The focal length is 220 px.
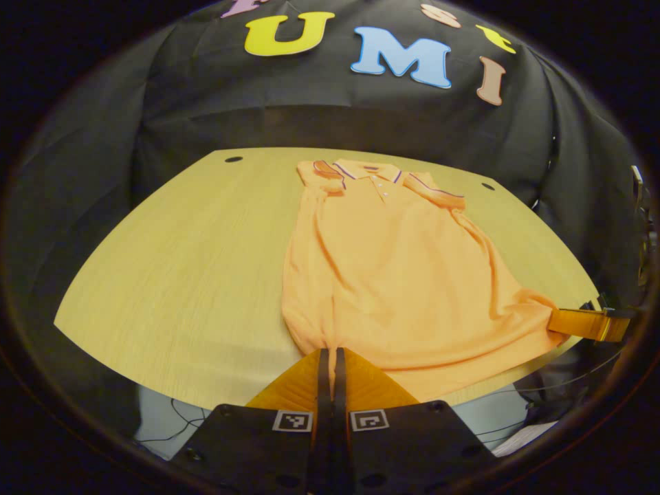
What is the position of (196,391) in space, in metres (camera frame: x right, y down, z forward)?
(-0.115, 0.138, 0.122)

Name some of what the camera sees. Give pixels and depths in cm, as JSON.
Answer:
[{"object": "orange polo shirt", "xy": [399, 275], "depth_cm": 25.3}, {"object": "tabletop", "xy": [193, 261], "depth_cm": 24.4}]

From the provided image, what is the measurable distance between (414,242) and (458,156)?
69.9 centimetres

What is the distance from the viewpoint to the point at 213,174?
48.6cm

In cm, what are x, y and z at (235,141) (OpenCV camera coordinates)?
(-36.5, -46.7, 70.5)

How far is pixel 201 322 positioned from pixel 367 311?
0.17 m

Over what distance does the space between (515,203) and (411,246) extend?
0.60 metres

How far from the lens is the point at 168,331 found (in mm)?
165

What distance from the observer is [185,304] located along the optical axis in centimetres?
19.3

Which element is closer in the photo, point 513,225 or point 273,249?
point 273,249

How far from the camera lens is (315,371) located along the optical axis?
0.340 ft

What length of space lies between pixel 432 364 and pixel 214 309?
0.22 m

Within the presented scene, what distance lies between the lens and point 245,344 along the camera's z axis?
0.559 ft

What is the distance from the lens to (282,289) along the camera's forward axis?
0.23 m

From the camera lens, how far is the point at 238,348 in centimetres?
16.5

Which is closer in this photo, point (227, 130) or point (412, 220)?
point (412, 220)

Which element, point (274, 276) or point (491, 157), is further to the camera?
point (491, 157)

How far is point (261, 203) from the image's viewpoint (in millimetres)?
368
